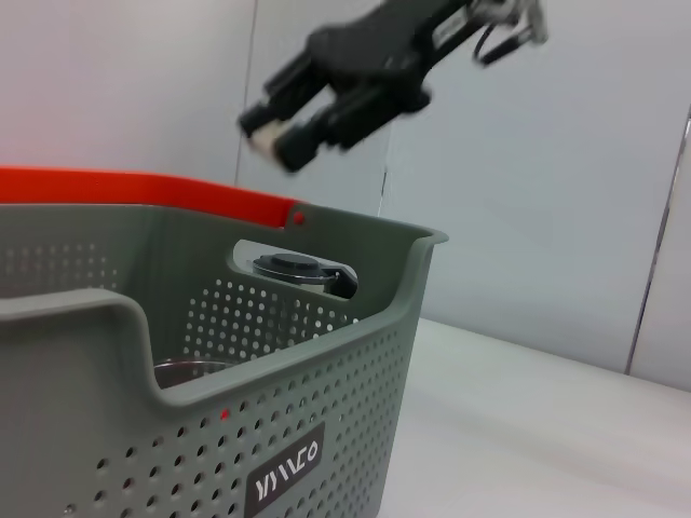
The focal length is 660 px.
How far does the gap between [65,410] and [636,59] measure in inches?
32.39

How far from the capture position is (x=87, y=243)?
18.40 inches

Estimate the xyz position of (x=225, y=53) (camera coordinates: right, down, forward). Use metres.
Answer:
(-0.104, -0.194, 0.609)

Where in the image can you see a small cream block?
(272, 136)

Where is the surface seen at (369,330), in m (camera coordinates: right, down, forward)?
(0.015, 0.032, 0.306)

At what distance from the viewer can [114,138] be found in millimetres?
519

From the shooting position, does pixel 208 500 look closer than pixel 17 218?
Yes

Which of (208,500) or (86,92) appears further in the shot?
(86,92)

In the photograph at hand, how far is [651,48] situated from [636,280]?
0.283 metres

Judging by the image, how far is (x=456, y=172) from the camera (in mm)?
936

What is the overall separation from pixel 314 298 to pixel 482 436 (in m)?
0.220

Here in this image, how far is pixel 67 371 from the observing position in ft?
0.550

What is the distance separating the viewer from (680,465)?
583mm

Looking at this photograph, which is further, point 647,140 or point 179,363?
point 647,140

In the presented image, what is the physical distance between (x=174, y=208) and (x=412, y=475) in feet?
0.892

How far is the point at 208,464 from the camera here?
228 mm

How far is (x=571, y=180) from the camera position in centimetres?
85.9

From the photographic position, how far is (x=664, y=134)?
802 millimetres
